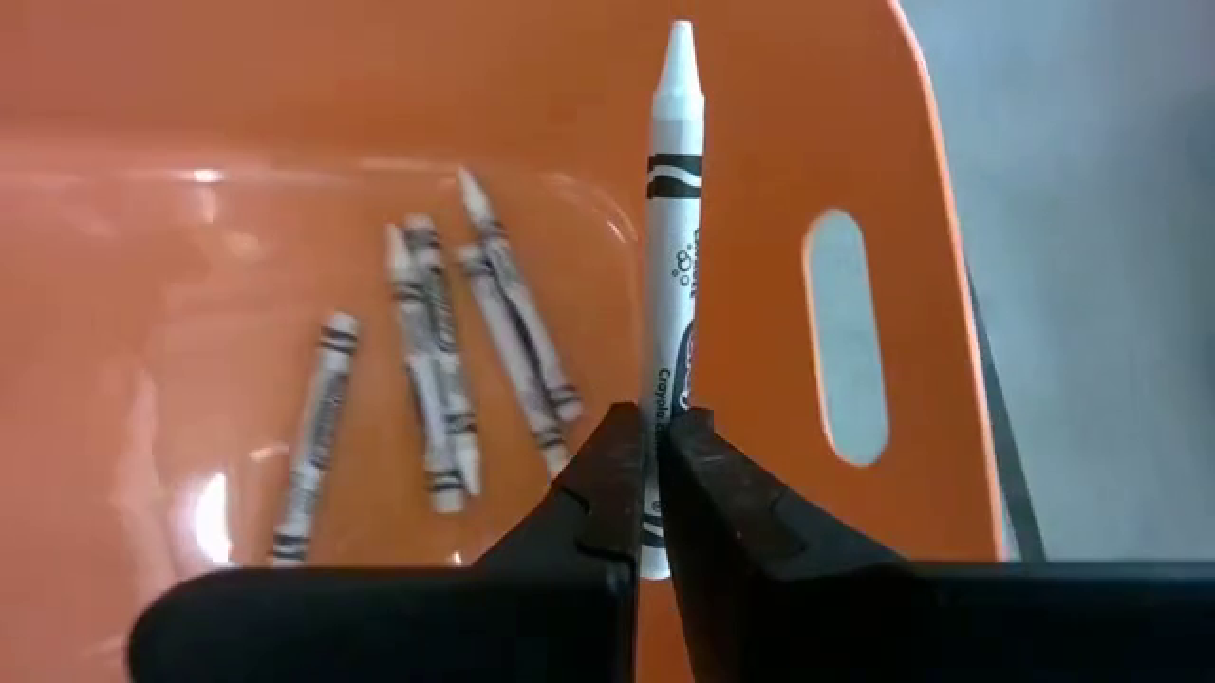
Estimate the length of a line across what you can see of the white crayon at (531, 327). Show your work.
Physical size: about 9.5 cm
Endpoints: (459, 168), (574, 420)
Apparent size = sqrt((574 - 459)^2 + (420 - 168)^2) = 277 px
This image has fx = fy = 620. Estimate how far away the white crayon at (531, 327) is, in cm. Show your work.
Depth = focal length * physical size / apparent size = 620 * 9.5 / 277 = 21.3 cm
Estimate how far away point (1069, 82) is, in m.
1.685
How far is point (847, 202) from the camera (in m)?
0.148
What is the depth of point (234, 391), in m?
0.183
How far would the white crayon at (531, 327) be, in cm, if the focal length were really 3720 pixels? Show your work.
Depth = focal length * physical size / apparent size = 3720 * 9.5 / 277 = 127.6 cm
